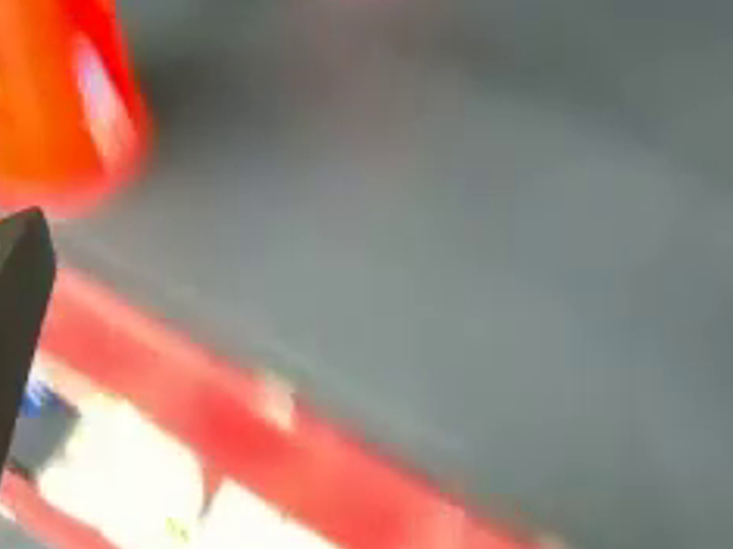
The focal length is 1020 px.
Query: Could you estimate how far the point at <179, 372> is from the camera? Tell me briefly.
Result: Looks like 314mm.
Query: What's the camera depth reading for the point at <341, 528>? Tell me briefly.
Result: Its depth is about 306mm.
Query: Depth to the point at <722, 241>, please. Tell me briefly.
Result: Roughly 312mm from the viewpoint.
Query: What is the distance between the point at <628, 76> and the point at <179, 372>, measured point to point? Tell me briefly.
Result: About 181mm, straight-line.
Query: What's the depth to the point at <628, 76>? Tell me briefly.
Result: It's about 355mm away.
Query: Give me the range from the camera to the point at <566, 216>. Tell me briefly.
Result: Maybe 322mm.
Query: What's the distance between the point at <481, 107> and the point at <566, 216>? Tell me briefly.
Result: The distance is about 54mm.
